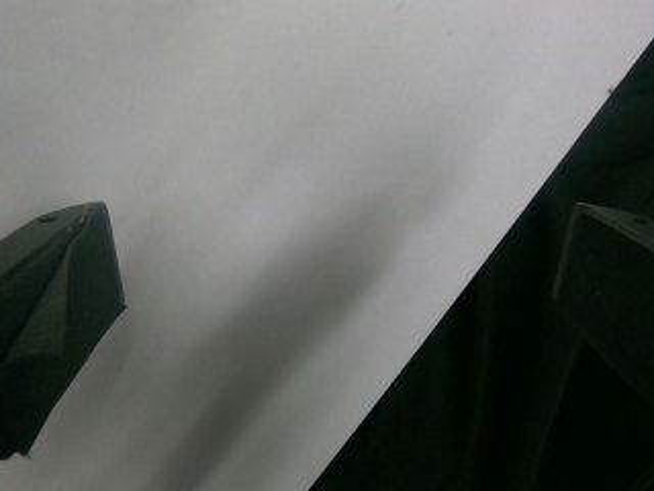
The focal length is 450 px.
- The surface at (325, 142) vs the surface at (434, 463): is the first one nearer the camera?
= Yes.
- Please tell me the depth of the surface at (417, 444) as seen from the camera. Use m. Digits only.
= 0.192
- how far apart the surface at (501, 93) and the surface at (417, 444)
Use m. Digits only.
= 0.145
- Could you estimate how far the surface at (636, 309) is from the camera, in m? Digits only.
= 0.075
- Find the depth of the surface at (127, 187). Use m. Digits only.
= 0.101
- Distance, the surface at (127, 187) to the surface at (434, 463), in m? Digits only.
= 0.173
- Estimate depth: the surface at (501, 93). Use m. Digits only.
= 0.131
